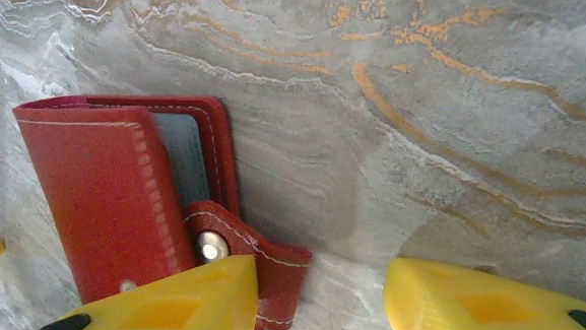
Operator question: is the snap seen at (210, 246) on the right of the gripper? no
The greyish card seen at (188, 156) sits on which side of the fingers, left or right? left
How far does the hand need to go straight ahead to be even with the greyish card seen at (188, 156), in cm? 1.8 centimeters
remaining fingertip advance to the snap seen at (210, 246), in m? 0.007 meters
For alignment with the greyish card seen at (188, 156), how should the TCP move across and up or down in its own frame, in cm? left: 3.6 centimeters, up: 2.1 centimeters
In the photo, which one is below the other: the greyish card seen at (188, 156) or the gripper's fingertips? the gripper's fingertips
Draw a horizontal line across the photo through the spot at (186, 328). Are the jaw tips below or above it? above
